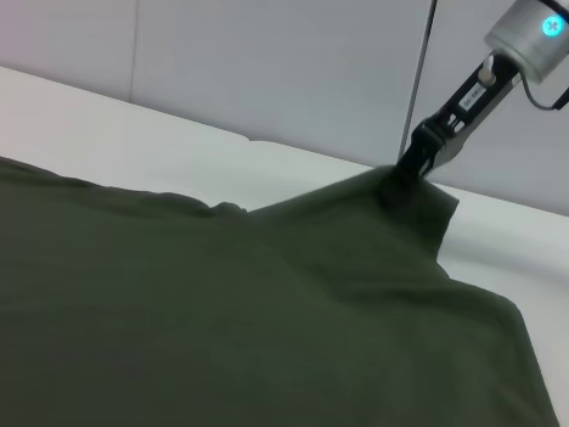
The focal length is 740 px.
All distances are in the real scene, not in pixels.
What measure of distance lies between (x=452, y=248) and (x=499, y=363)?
20.3 cm

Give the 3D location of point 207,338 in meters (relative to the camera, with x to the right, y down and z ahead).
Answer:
(-0.046, 0.075, 0.440)

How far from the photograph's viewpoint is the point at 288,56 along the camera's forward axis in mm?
880

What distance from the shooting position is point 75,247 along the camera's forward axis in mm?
531

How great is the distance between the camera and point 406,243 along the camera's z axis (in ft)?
1.940

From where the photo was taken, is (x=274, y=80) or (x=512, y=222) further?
(x=274, y=80)

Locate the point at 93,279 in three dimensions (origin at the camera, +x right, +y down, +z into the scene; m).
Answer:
(-0.127, 0.044, 0.490)

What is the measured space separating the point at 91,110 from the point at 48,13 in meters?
0.184

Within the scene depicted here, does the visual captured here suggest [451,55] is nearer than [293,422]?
No

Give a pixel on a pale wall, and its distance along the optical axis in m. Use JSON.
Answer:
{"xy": [257, 22], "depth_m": 0.885}

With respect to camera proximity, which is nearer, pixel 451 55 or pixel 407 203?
pixel 407 203

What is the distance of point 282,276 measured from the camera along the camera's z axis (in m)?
0.532

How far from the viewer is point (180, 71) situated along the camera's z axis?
945 mm

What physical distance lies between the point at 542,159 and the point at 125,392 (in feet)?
1.867

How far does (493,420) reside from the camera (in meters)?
0.404

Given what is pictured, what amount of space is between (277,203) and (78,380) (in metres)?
0.322

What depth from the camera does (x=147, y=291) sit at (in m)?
0.485

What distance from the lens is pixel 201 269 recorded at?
0.527 metres
